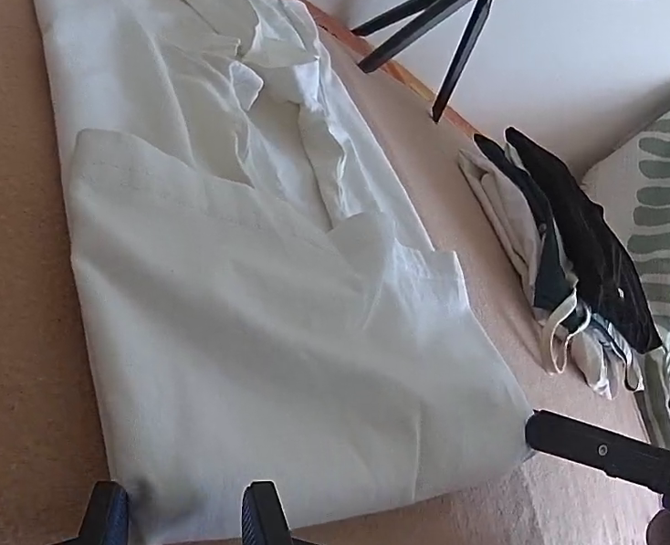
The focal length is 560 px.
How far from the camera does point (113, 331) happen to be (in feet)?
0.433

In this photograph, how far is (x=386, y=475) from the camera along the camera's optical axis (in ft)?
0.581

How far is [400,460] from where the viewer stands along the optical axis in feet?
0.606

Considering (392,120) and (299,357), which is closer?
(299,357)

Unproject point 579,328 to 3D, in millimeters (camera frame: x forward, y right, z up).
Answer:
(459, 216, -40)

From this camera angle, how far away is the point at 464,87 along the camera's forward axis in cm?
75.4

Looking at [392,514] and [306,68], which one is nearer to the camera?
[392,514]

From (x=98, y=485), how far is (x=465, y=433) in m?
0.154

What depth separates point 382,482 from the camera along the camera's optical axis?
0.175m

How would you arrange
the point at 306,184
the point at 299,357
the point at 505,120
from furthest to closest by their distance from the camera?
1. the point at 505,120
2. the point at 306,184
3. the point at 299,357

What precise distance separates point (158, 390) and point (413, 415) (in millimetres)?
100

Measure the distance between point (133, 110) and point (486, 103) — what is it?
2.258ft

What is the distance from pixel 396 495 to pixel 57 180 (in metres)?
0.155

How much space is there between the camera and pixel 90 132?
0.531 ft

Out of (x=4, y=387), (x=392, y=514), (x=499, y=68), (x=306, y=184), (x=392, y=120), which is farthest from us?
(x=499, y=68)

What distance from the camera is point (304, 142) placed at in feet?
0.956

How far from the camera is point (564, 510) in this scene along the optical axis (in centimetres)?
31.9

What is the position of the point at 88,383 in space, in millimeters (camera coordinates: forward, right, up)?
(134, -64, -29)

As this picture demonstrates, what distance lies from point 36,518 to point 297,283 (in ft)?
0.375

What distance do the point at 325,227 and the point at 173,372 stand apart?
0.137m

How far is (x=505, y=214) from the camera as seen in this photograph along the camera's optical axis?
0.506 m

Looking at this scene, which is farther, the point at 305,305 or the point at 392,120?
the point at 392,120

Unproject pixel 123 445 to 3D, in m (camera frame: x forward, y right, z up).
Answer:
(0.117, -0.048, -0.039)
